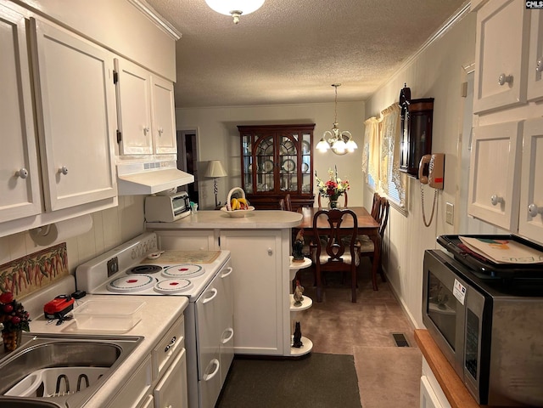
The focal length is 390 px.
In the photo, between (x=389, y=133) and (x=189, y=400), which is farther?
(x=389, y=133)

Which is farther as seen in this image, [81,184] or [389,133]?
[389,133]

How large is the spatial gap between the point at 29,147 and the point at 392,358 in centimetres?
276

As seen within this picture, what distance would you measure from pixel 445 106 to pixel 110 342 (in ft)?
8.26

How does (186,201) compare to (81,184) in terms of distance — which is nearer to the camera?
(81,184)

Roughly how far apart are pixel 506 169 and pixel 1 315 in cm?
168

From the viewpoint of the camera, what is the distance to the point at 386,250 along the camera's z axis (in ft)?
15.8

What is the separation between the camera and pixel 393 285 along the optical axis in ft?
14.3

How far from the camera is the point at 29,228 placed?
1.26 metres

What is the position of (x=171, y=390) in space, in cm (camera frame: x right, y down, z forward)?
(-43, 80, 169)

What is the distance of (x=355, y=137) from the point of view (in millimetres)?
6582

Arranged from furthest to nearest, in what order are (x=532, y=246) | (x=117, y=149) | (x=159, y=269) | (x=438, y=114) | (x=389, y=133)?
(x=389, y=133), (x=438, y=114), (x=159, y=269), (x=117, y=149), (x=532, y=246)

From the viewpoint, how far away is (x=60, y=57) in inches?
55.6

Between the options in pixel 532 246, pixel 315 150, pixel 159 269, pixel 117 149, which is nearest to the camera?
pixel 532 246

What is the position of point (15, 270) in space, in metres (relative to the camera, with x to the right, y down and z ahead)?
(-1.03, 0.27, 1.58)

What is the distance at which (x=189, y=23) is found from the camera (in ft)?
7.95

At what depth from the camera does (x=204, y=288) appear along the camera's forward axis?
210cm

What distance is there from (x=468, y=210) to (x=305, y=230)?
9.32 ft

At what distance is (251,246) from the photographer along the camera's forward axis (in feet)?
9.08

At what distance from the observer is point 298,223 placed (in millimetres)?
2771

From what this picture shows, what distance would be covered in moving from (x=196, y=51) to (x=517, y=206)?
2.65 meters

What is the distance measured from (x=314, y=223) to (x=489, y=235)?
2.51 m

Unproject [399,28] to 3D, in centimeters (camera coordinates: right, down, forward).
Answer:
(86, -118, 263)
